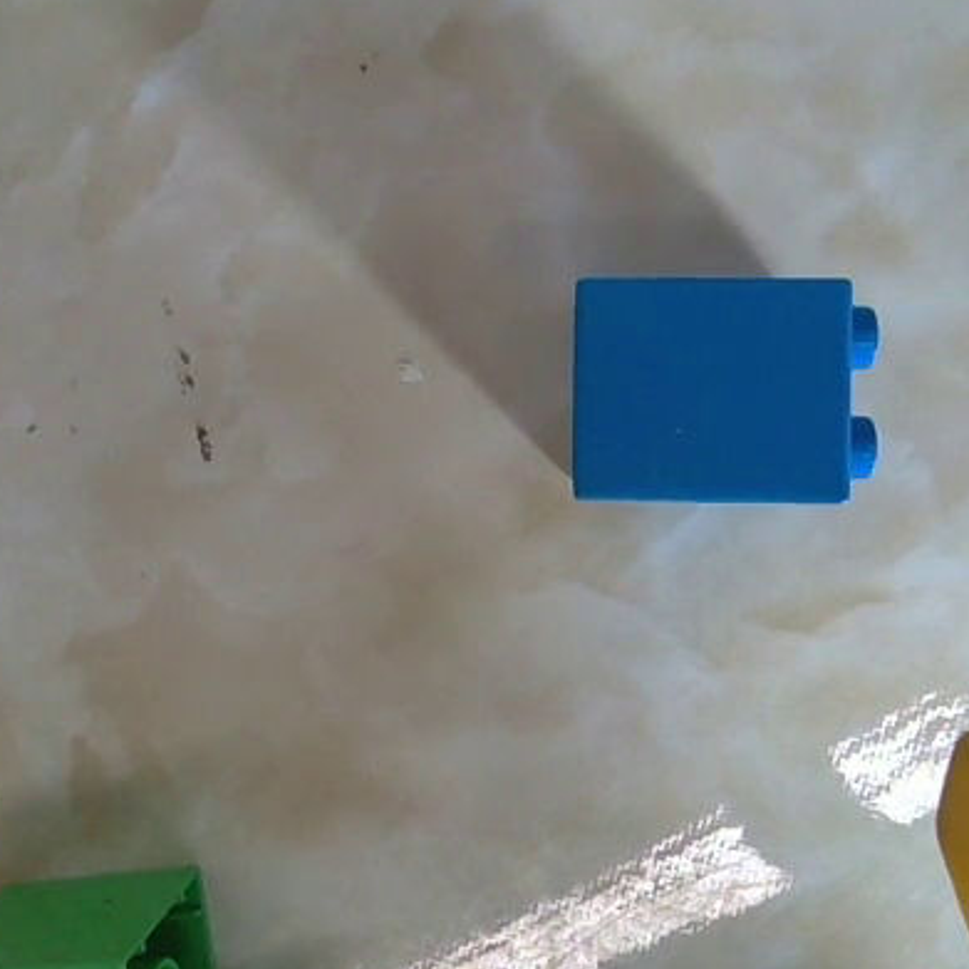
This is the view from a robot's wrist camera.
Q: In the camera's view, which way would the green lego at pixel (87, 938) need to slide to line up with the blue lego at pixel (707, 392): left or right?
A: right
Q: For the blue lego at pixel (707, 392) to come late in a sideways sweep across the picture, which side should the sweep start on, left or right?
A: left
